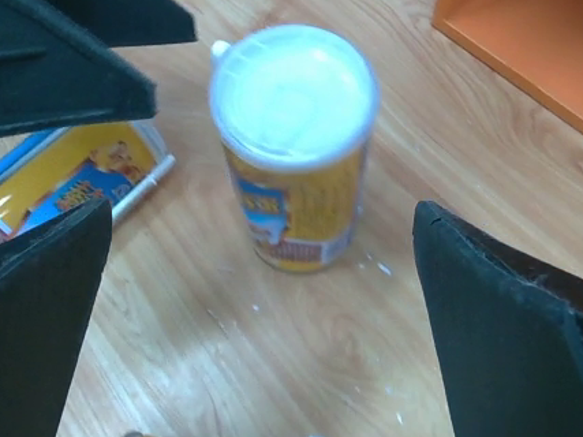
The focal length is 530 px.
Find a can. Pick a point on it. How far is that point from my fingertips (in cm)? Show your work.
Where the fingertips would meet: pixel (259, 215), depth ≈ 14.9 cm
Can: pixel (294, 97), depth ≈ 20.3 cm
Ahead = object depth − fingertip depth = 20.3 − 14.9 = 5.4 cm
Right of the fingertips ≈ 1.1 cm
Down from the fingertips ≈ -3.8 cm
Straight-line distance = √(ahead² + right² + down²) = √(5.4² + 1.1² + (-3.8)²) = 6.7 cm
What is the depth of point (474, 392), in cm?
10.3
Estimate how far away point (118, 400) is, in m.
0.28
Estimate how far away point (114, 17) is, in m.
0.24
